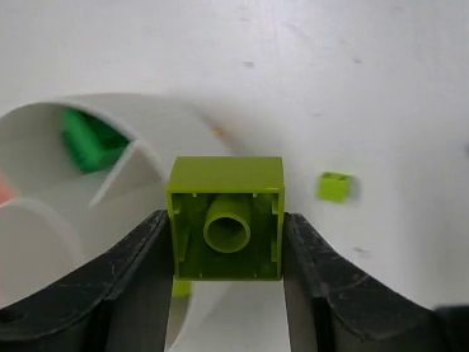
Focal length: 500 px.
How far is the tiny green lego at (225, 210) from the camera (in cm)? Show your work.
True size ≈ 3.5 cm
Edge pixels: (225, 156), (225, 278)
Size in pixels = 278 − 156 = 122 px
Distance = focal length × true size / size in pixels = 500 × 3.5 / 122 = 14.3 cm
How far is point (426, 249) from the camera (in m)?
0.28
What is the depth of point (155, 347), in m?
0.11
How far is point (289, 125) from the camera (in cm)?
29.3
